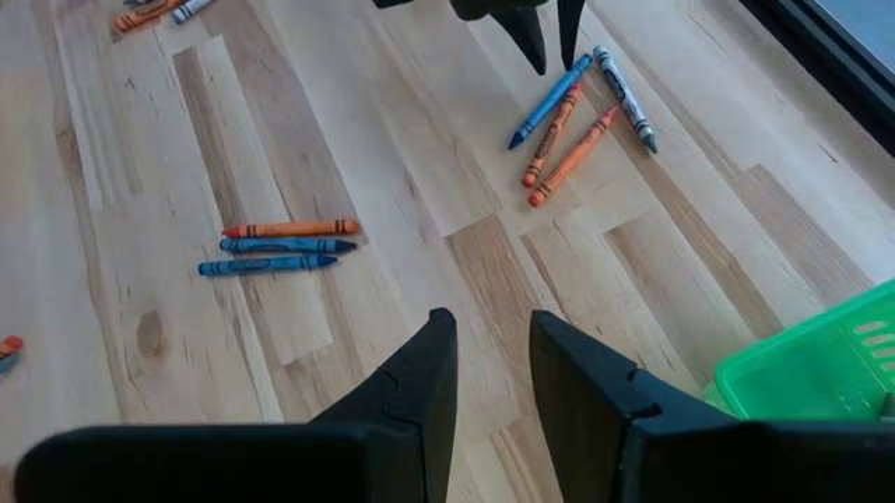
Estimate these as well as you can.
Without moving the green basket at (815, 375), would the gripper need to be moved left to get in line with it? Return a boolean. false
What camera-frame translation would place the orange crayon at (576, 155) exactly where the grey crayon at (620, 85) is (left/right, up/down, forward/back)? right by 1.3 inches, then up by 2.0 inches, then forward by 0.5 inches
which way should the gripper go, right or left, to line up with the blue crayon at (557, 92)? right
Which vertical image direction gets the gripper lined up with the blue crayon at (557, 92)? up
